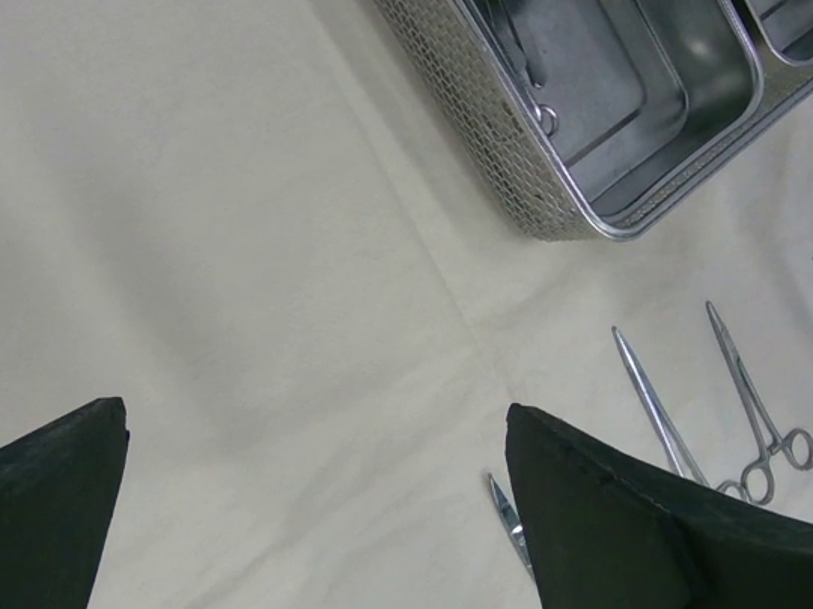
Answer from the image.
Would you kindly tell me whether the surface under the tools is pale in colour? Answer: Yes, the surface is pale.
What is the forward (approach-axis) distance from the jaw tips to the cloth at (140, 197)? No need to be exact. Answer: 17 centimetres more.
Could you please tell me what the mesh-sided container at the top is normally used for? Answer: Holding and carrying items
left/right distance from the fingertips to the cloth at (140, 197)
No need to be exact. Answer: 9 centimetres left.
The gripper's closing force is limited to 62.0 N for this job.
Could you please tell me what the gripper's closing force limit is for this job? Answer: 62.0 N
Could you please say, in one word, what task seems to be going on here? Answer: Sorting
